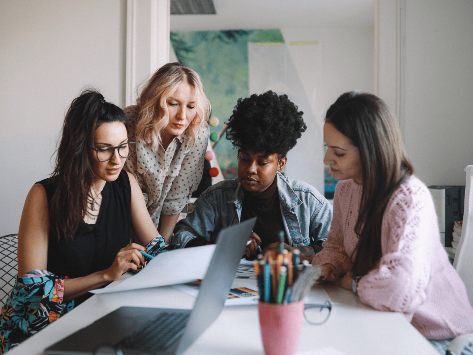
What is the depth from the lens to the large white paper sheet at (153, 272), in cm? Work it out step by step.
Edge pixels: (90, 291), (204, 275)
Actual span across the view ≈ 29.6 cm
Span in pixels = √((204 - 90)² + (291 - 275)²) = 115 px
Focal length ≈ 380 px
Distance = focal length · actual span / span in pixels = 380 · 29.6 / 115 = 97.8 cm
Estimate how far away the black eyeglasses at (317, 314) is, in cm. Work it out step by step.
Edge pixels: (303, 313), (330, 313)
Actual span across the view ≈ 5.6 cm
Span in pixels = 330 - 303 = 27 px
Distance = focal length · actual span / span in pixels = 380 · 5.6 / 27 = 78.8 cm
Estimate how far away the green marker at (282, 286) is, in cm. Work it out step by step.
Edge pixels: (284, 265), (279, 303)
Actual span across the view ≈ 5.9 cm
Span in pixels = √((284 - 279)² + (303 - 265)²) = 38 px
Distance = focal length · actual span / span in pixels = 380 · 5.9 / 38 = 59.0 cm
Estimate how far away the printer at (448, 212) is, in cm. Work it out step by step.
Edge pixels: (446, 185), (446, 246)
Actual span across the view ≈ 32.3 cm
Span in pixels = 246 - 185 = 61 px
Distance = focal length · actual span / span in pixels = 380 · 32.3 / 61 = 201.2 cm
